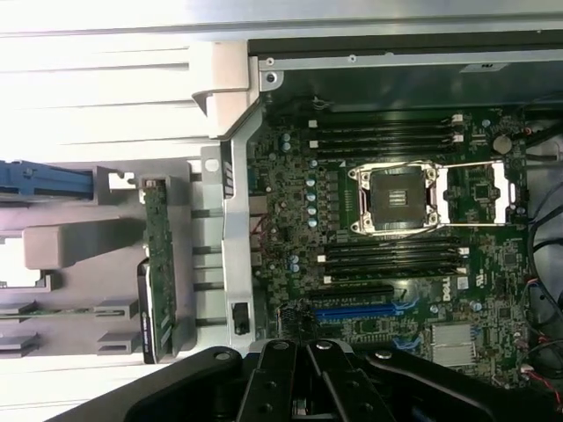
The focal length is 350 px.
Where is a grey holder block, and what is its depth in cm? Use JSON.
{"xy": [55, 246], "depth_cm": 22.8}
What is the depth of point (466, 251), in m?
0.348
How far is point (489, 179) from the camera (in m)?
0.364
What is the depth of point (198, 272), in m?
0.378
